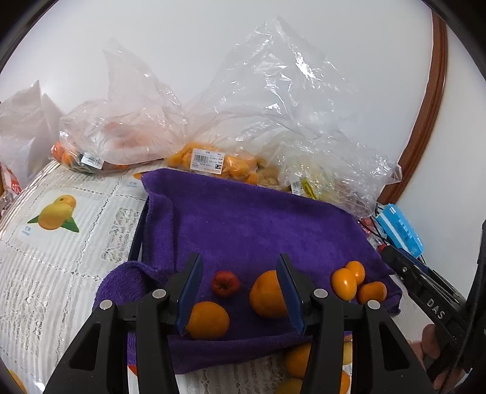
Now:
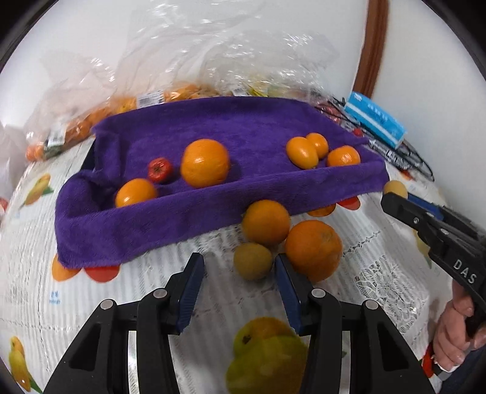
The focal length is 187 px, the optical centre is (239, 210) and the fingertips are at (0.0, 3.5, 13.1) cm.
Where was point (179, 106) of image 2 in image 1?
[240, 190]
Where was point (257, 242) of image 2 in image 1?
[296, 377]
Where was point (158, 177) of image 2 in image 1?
[224, 294]
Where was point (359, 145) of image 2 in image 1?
[387, 275]
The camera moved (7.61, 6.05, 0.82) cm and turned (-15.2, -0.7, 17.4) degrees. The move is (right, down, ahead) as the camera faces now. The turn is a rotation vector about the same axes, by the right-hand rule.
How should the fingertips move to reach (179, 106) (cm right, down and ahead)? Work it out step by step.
In image 1: (240, 190)
Lens distortion: too large to triangulate
Depth by eye ≈ 23.7 cm
Right of the camera ≈ -9.0 cm
Down from the camera ≈ -15.5 cm
Offset = (right, down, depth) - fingertips = (-9.0, -15.5, 23.7) - (0.0, 3.5, 13.1) = (-9.0, -19.0, 10.6) cm
Would closing now pinch that exact spot? no
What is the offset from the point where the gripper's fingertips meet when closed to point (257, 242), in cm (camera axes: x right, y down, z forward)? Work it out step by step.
In image 1: (296, 377)
Lens distortion: too large to triangulate
Depth by eye ≈ 12.3 cm
Right of the camera = (x - centre x) * depth / focal length = (257 - 239) * 12.3 / 187 = 1.2 cm
Down from the camera = (y - centre y) * depth / focal length = (242 - 210) * 12.3 / 187 = 2.1 cm
Offset = (right, down, depth) - fingertips = (1.2, 2.1, 12.3) - (0.0, 3.5, 13.1) = (1.2, -1.4, -0.8) cm
Would closing now pinch that exact spot? maybe
